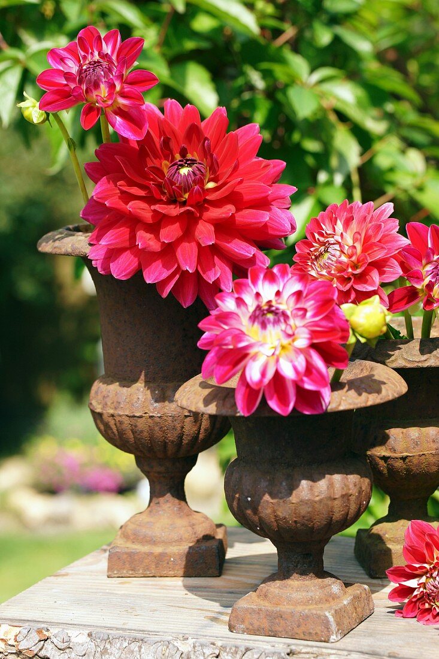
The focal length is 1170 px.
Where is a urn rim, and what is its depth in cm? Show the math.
Location: (343, 393)
Edges: (177, 401), (405, 384)
Apparent size = √((405 - 177)² + (401 - 384)²) = 229 px
True size ≈ 14.3 cm
Depth = focal length × true size / apparent size = 1170 × 14.3 / 229 = 73.1 cm
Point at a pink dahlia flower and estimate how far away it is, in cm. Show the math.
Location: (187, 205)
Edges: (87, 221), (293, 187)
Apparent size = √((293 - 87)² + (221 - 187)²) = 209 px
True size ≈ 13.9 cm
Depth = focal length × true size / apparent size = 1170 × 13.9 / 209 = 77.8 cm
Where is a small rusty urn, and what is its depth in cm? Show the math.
Location: (151, 420)
Edges: (88, 235), (183, 575)
Apparent size = √((183 - 88)² + (575 - 235)²) = 353 px
True size ≈ 26.7 cm
Depth = focal length × true size / apparent size = 1170 × 26.7 / 353 = 88.5 cm
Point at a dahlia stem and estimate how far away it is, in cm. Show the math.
Location: (72, 155)
Edges: (57, 112), (87, 200)
Apparent size = √((87 - 57)² + (200 - 112)²) = 93 px
True size ≈ 6.8 cm
Depth = focal length × true size / apparent size = 1170 × 6.8 / 93 = 85.5 cm
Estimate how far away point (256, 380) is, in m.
0.680
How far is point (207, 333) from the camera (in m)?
0.712
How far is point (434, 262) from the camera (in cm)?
77.6
